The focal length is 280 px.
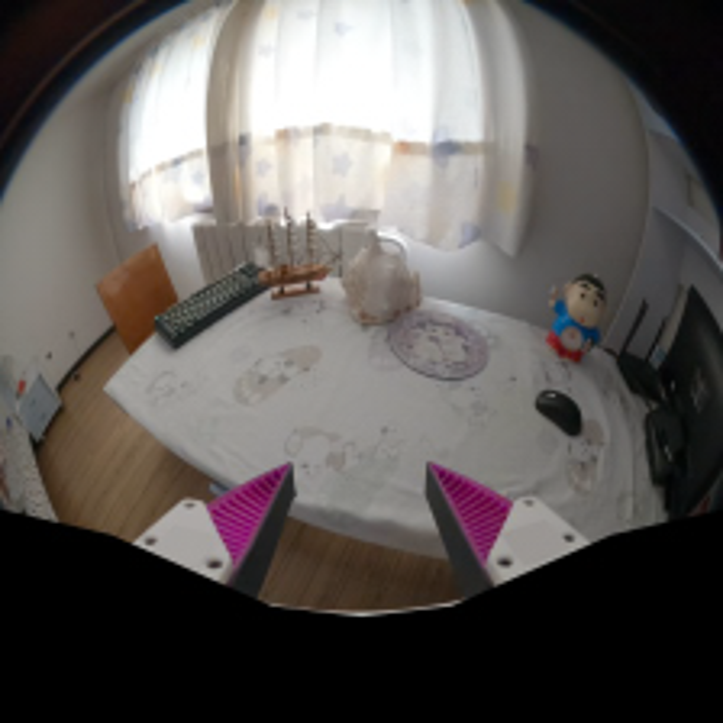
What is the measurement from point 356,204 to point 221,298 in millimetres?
549

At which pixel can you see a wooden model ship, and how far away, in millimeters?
(295,272), 672 millimeters

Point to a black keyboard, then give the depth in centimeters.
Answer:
(208,311), 60.7 centimeters

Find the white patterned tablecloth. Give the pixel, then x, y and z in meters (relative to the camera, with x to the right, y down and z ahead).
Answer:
[324,405], at (-0.065, 0.077, 0.480)

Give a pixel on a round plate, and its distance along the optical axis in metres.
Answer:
(440,346), 0.598 metres

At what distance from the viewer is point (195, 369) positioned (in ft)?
1.706

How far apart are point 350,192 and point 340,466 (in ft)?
2.701

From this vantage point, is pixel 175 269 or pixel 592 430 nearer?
pixel 592 430

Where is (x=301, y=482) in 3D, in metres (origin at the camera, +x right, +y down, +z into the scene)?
(-0.087, 0.177, 0.378)

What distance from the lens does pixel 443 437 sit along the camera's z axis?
44.0 cm

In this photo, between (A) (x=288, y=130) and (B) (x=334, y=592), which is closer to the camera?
(A) (x=288, y=130)

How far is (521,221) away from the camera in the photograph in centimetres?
62.7

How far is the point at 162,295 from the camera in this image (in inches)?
38.85

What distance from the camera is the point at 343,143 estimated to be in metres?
0.674

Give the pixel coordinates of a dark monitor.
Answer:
(692, 388)

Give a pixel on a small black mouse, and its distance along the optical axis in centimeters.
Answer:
[560,411], 44.0 centimeters

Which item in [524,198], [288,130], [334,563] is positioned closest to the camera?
[524,198]

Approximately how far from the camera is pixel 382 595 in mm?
802

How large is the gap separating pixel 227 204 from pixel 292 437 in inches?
34.13

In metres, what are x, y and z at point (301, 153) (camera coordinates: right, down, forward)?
(-0.194, -0.666, 0.711)

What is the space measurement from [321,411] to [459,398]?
0.826ft

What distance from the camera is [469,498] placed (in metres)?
0.109

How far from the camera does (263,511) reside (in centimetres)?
10.0
